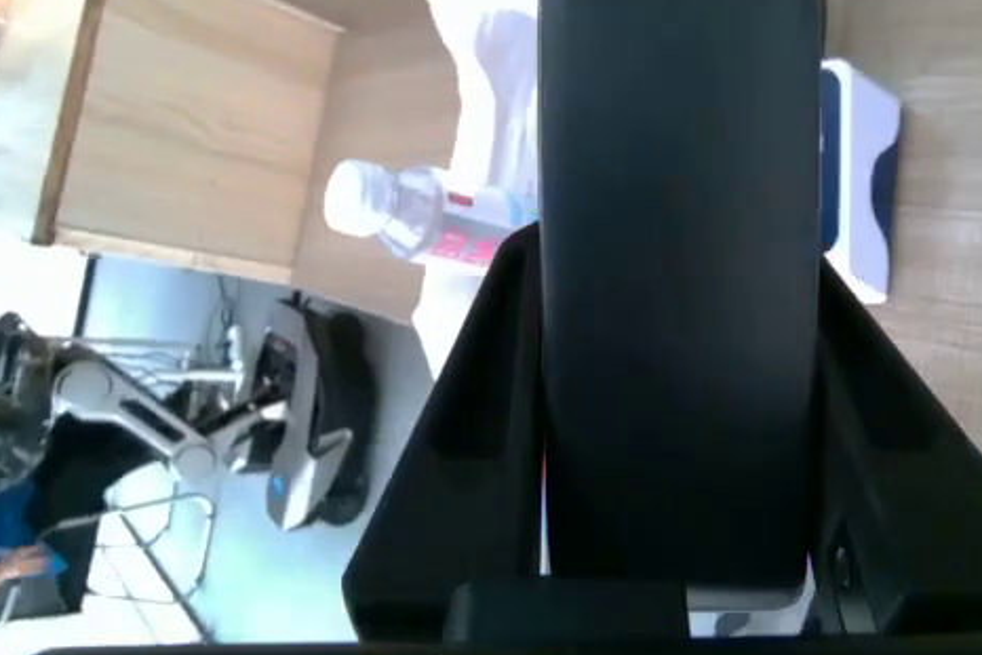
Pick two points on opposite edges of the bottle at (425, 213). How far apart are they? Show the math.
Actual span: about 5.4 cm
Edge pixels: (411, 259), (440, 169)
Span in pixels = sqrt((440 - 411)^2 + (259 - 169)^2) = 95 px
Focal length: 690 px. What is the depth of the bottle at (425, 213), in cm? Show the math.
Distance = focal length * actual span / span in pixels = 690 * 5.4 / 95 = 39.2 cm
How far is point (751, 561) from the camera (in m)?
0.090
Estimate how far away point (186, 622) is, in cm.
267.3
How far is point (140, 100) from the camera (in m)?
0.747
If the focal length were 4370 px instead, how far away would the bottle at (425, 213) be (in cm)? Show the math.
Distance = focal length * actual span / span in pixels = 4370 * 5.4 / 95 = 248.4 cm
